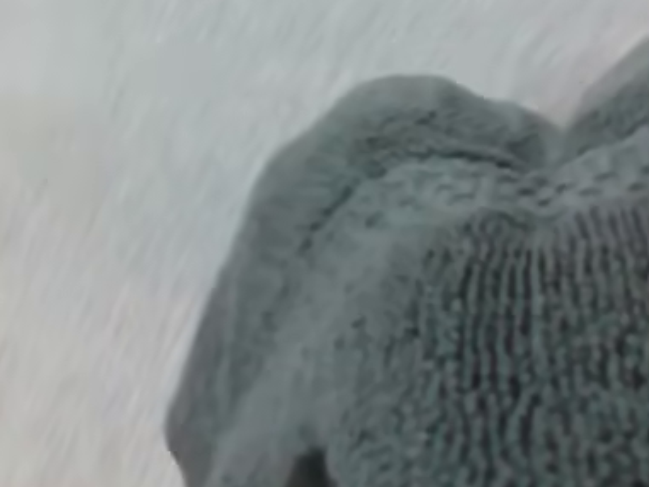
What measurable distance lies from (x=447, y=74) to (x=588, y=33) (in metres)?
0.055

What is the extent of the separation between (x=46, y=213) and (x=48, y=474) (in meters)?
0.104

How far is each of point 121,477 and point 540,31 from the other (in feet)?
0.755

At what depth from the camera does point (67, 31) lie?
450 mm

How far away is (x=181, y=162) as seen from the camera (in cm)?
41.7

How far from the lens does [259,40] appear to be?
42.5cm

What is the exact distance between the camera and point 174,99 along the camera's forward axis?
427mm

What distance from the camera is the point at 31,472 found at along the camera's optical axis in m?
0.395

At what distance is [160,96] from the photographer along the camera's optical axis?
429mm

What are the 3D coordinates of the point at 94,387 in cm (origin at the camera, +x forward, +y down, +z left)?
(39.8, 5.4, 8.7)

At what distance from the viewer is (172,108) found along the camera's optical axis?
1.397 ft

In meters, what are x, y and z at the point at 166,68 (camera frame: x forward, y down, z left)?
(0.432, -0.073, 0.066)

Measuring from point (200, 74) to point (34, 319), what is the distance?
11.9 cm

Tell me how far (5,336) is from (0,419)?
0.106 ft

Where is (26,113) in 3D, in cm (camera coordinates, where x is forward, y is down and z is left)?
(44.2, -5.6, 12.7)

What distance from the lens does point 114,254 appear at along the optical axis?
1.354 feet

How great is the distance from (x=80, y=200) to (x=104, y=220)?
0.048ft

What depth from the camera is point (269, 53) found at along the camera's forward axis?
1.385 feet
